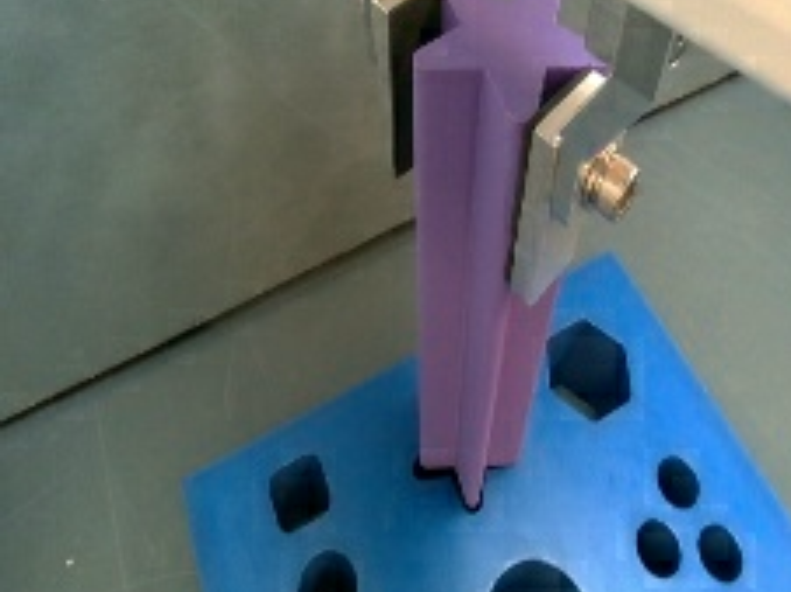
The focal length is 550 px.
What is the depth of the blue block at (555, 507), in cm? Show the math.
Physical span: about 25.0 cm
Opposite edges: (190, 507), (778, 507)
Apparent span = 778 - 190 = 588 px
Depth = focal length * physical span / apparent span = 550 * 25.0 / 588 = 23.4 cm
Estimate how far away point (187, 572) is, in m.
0.260
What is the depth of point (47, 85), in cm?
27.1
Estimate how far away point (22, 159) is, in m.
0.271
